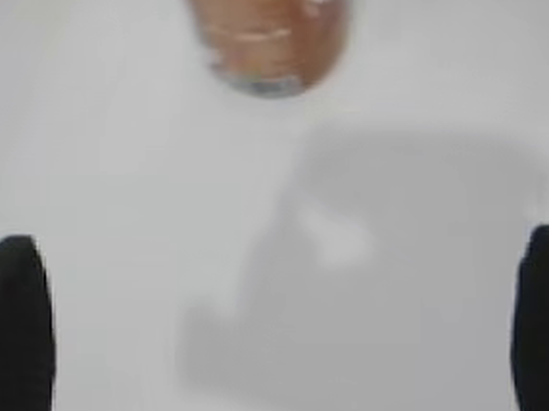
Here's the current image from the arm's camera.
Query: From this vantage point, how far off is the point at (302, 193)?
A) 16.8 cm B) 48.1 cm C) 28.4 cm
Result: C)
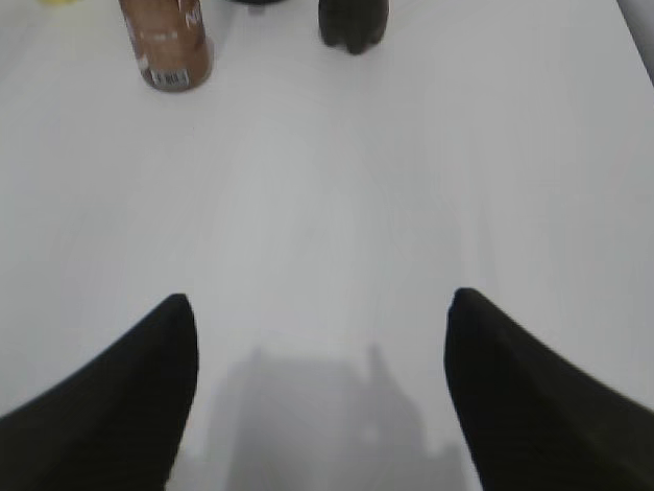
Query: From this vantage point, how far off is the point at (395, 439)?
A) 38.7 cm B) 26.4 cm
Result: B)
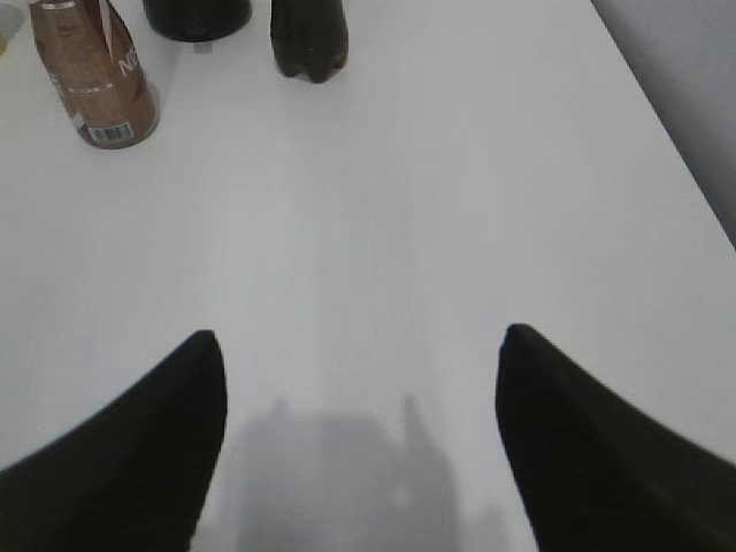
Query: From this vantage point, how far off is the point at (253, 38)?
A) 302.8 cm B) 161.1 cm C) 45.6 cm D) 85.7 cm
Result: C)
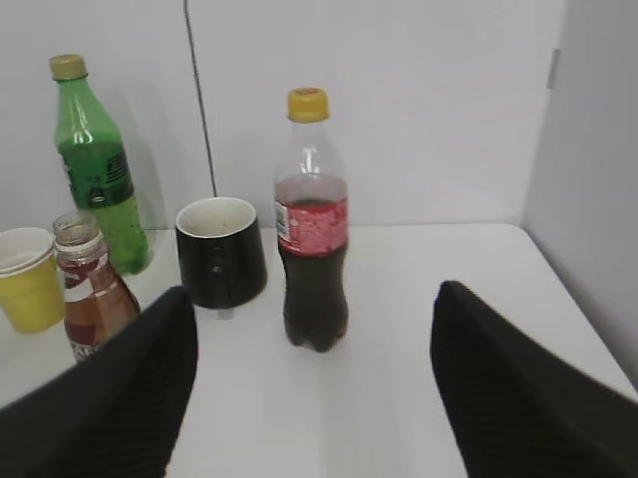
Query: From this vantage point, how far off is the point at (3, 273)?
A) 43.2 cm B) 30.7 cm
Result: A)
